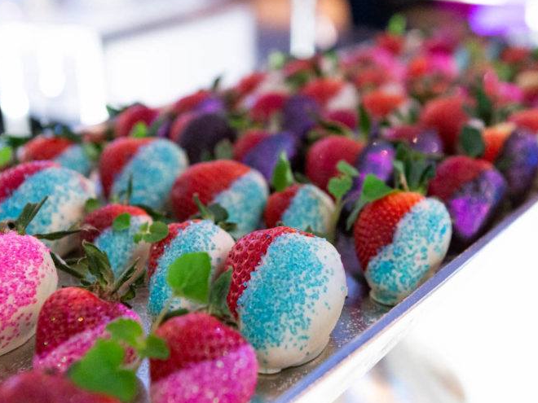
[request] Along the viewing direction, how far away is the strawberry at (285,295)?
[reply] 0.367 m
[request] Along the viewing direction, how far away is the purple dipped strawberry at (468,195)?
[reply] 0.458 m
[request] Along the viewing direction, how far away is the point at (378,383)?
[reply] 0.496 m
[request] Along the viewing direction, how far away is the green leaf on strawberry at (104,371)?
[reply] 0.311 m
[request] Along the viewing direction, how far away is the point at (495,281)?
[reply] 0.528 m
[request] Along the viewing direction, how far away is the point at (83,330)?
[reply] 0.344 m
